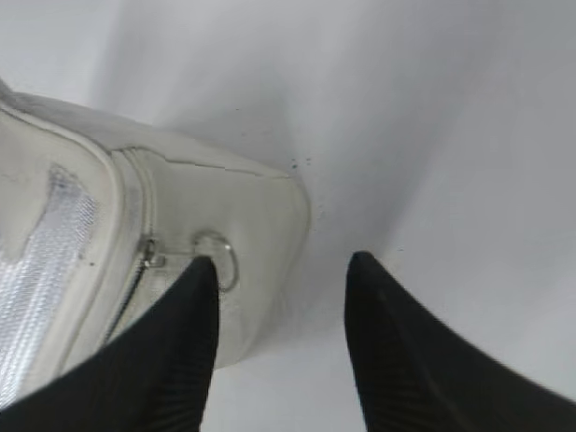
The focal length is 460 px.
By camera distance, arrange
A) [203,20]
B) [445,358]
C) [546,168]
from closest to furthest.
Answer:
[445,358]
[546,168]
[203,20]

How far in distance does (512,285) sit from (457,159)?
62 millimetres

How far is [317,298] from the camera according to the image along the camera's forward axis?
25.5cm

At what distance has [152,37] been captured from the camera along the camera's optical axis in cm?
35.5

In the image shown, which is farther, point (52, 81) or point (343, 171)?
point (52, 81)

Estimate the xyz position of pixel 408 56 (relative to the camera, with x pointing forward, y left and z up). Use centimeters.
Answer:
(23.8, -6.3, 8.4)

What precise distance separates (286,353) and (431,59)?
0.574 feet

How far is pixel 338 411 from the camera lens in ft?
0.780

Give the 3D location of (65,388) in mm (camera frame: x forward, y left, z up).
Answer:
(68, 32, -25)

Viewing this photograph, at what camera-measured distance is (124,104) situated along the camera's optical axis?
0.367 m

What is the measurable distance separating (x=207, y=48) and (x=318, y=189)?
14.2cm

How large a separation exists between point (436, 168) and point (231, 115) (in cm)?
14.3

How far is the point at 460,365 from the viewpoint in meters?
0.072

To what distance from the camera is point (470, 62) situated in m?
0.221

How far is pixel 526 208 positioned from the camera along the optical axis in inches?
7.97

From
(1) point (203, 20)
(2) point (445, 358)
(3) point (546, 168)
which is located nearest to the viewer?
(2) point (445, 358)

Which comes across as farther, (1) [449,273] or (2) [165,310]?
(1) [449,273]

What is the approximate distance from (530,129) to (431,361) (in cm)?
16.3

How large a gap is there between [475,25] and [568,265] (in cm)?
11.9

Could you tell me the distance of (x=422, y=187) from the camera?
22.9 cm

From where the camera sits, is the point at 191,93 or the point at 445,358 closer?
the point at 445,358

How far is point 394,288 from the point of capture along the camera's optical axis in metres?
0.098

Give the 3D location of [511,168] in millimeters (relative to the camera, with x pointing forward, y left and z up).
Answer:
(208, -101, 22)
